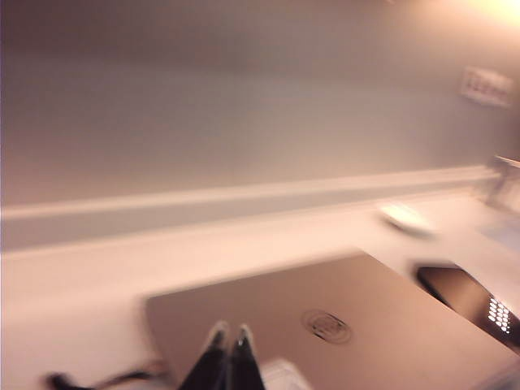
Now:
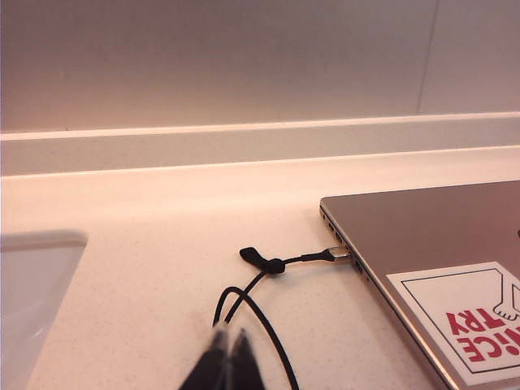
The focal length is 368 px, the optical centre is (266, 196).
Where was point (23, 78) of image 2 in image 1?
out of view
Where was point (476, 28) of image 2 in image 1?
[280, 118]
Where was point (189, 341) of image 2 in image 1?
out of view
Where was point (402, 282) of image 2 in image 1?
out of view
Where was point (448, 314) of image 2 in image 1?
out of view
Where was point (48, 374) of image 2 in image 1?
out of view
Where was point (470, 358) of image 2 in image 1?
out of view
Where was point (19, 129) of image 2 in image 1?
out of view
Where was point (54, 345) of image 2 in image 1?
out of view
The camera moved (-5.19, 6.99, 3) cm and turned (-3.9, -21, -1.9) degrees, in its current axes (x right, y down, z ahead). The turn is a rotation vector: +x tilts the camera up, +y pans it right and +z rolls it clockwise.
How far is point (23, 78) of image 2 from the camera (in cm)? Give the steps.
Match in image 1: out of view, so can't triangulate
Estimated depth ~ 43.7 cm
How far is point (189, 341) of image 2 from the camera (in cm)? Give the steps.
Match in image 1: out of view, so can't triangulate
Estimated depth ~ 23.7 cm
